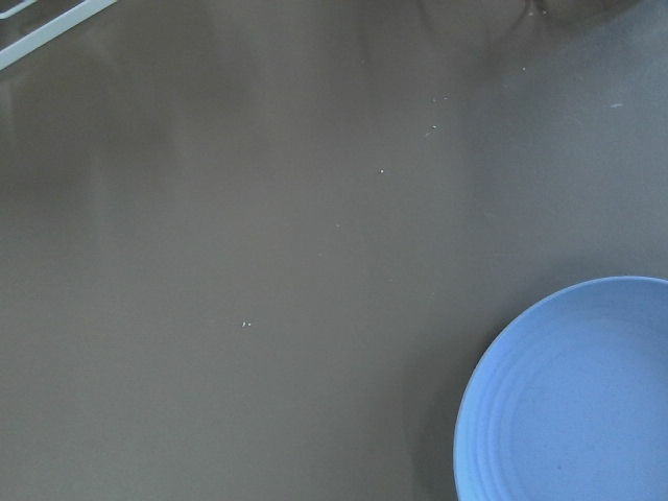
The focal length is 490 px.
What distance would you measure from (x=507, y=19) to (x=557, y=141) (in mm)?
96

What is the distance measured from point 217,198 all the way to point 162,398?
144 millimetres

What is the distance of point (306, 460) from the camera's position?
1.095 ft

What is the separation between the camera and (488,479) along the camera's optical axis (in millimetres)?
324

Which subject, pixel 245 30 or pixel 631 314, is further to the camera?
pixel 245 30

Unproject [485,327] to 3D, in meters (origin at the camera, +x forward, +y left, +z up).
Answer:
(0.340, -0.106, -0.052)

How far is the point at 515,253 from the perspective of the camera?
0.342 metres

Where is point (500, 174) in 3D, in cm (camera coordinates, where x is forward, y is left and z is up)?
(34.5, -11.8, 5.6)

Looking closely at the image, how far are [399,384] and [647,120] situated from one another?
25.9 centimetres

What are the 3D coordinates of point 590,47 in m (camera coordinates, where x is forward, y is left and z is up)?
(0.349, -0.185, 0.149)

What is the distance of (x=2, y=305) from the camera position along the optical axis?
0.340 meters

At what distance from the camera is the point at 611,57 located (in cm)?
34.9

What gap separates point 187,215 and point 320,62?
14.6 cm

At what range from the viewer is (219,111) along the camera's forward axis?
0.347 meters

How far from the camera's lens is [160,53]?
350mm

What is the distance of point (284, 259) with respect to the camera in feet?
1.120

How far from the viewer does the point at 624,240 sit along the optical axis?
0.343 m

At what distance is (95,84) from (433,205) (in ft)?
0.845

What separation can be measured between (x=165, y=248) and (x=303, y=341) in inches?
4.60
